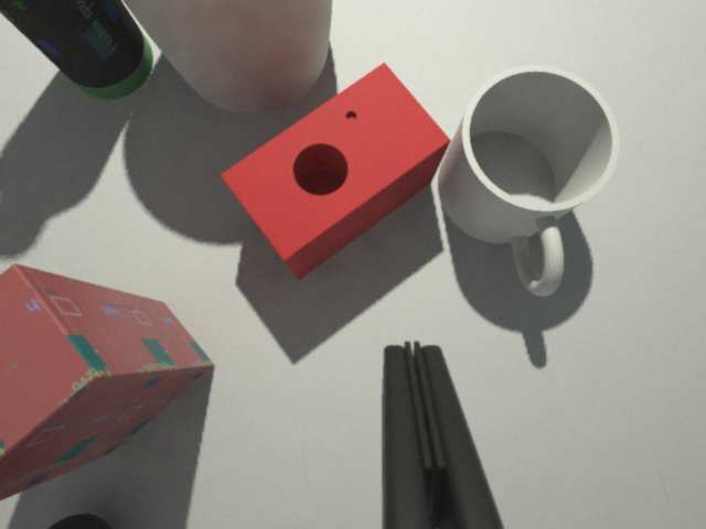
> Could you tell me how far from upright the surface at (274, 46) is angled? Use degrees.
3 degrees
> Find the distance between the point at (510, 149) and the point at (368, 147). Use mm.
120 millimetres
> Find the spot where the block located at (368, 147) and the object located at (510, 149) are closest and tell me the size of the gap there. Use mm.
4 millimetres
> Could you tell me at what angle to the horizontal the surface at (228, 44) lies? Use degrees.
88 degrees
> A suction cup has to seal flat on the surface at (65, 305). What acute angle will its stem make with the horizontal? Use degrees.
0 degrees
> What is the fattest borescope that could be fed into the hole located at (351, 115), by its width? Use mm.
6 millimetres
